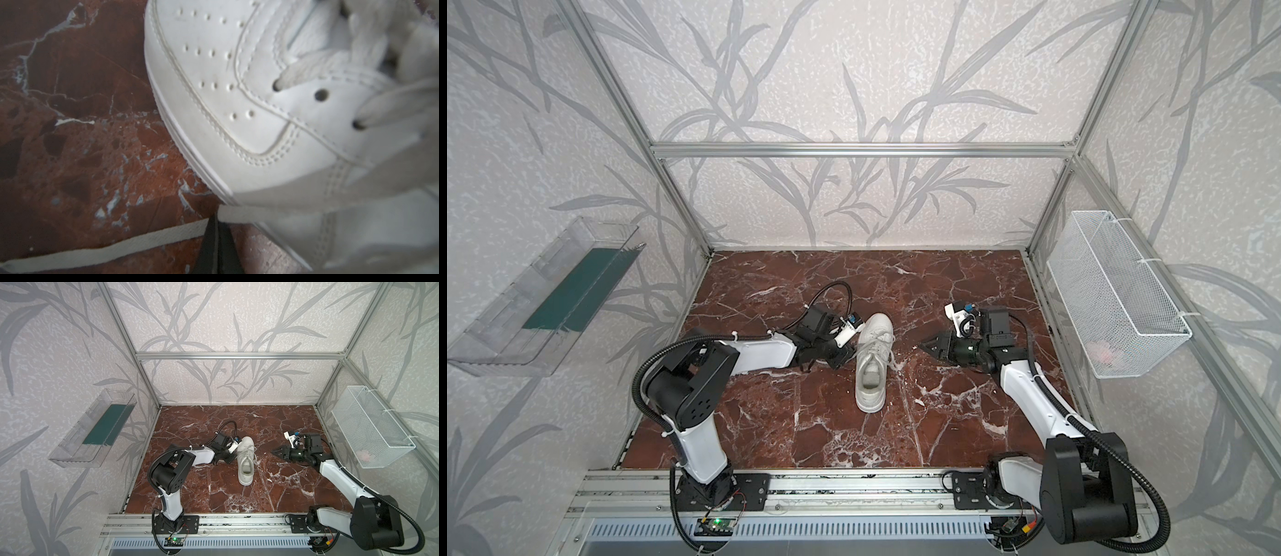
Q: How far from the point at (235,161) is the point at (229,10)? Use inches. Answer in a sentence.
A: It comes to 2.3 inches.
Q: Pick the farther one: the point at (83,204) or the point at (229,10). Answer in a sentence.
A: The point at (83,204) is more distant.
Q: How far away from the viewer does the point at (140,240) sit? Use inches. Answer in a sentence.
A: The depth is 3.8 inches.
Q: i need the depth for the point at (235,161)
Use inches. Tell me briefly.
A: 2.6 inches or so.
Q: What's the distance between the point at (84,88) and the point at (181,170)? Use inches. Tell me briefly.
A: About 3.7 inches apart.
Q: Checking: how far is the point at (181,170) from my camera right now? Use inches. Tell me briefly.
A: Looks like 4.2 inches.
